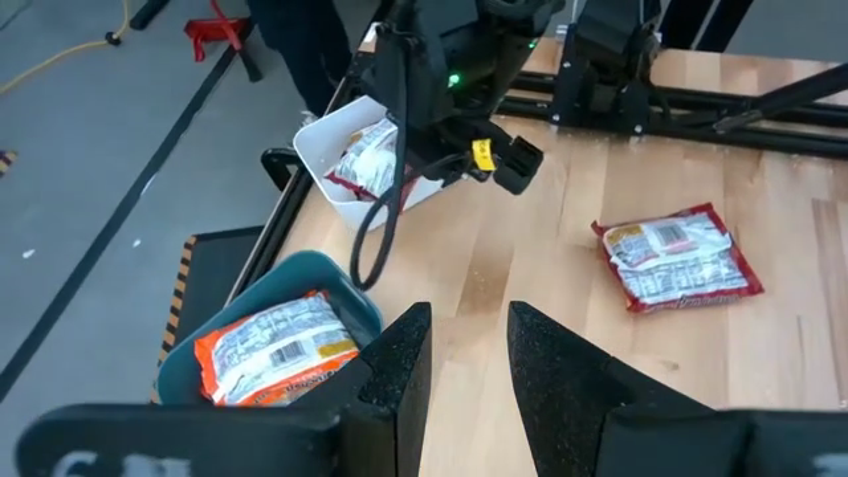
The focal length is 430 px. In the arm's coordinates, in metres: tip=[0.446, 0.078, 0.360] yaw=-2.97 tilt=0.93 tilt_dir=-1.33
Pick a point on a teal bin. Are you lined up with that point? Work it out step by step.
Teal bin: pixel (199, 331)
Spot straight below the gripper: (474, 465)
Offset right in the picture ~ -0.268 m
Offset up in the picture ~ 0.115 m
Picture right, in the arm's axes = (cos(yaw), sin(yaw)) = (cos(-2.97), sin(-2.97)) = (-0.985, -0.171)
Picture up, in the arm's axes = (-sin(yaw), cos(yaw)) = (0.171, -0.985)
Move = offset right * picture right + offset up * picture up = -0.268 * (-0.985, -0.171) + 0.115 * (0.171, -0.985) = (0.284, -0.067) m
Goal = tip + move = (0.446, 0.078) + (0.284, -0.067) = (0.730, 0.011) m
Length of the move = sqrt(0.284**2 + (-0.067)**2) = 0.292 m
Lined up (within 0.02 m)? 0.292 >= 0.02, so no
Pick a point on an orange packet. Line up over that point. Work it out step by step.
Orange packet: pixel (270, 347)
Spot straight below the gripper: (474, 465)
Offset right in the picture ~ -0.183 m
Offset up in the picture ~ 0.091 m
Picture right, in the arm's axes = (cos(yaw), sin(yaw)) = (cos(-2.97), sin(-2.97)) = (-0.985, -0.171)
Picture up, in the arm's axes = (-sin(yaw), cos(yaw)) = (0.171, -0.985)
Move = offset right * picture right + offset up * picture up = -0.183 * (-0.985, -0.171) + 0.091 * (0.171, -0.985) = (0.196, -0.058) m
Goal = tip + move = (0.446, 0.078) + (0.196, -0.058) = (0.642, 0.020) m
Length of the move = sqrt(0.196**2 + (-0.058)**2) = 0.204 m
Already lined up (within 0.02 m)? 0.204 >= 0.02, so no
